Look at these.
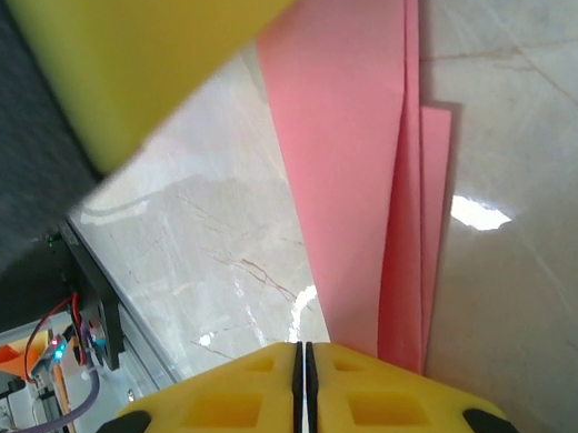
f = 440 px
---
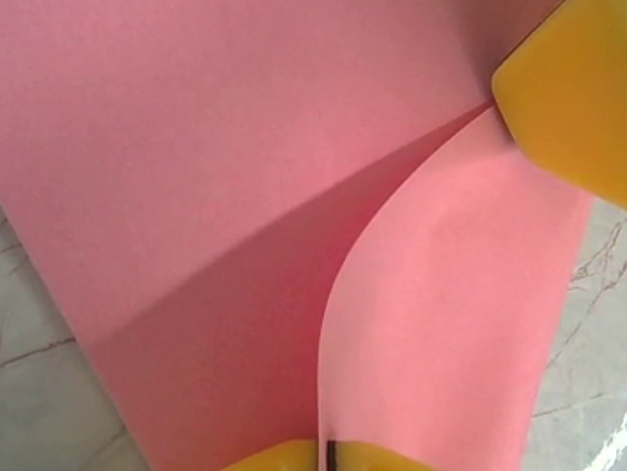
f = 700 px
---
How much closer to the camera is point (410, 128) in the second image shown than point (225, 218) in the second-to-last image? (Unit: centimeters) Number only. 4.2
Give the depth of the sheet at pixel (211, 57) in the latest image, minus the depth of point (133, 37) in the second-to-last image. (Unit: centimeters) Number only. 5.3
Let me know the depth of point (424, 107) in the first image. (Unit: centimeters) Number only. 7.0
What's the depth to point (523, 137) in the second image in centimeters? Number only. 9.7
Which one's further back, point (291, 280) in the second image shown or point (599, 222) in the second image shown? point (599, 222) in the second image shown
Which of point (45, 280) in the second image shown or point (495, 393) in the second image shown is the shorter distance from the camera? point (45, 280) in the second image shown
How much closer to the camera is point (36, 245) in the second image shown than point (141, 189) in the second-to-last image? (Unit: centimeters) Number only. 11.7
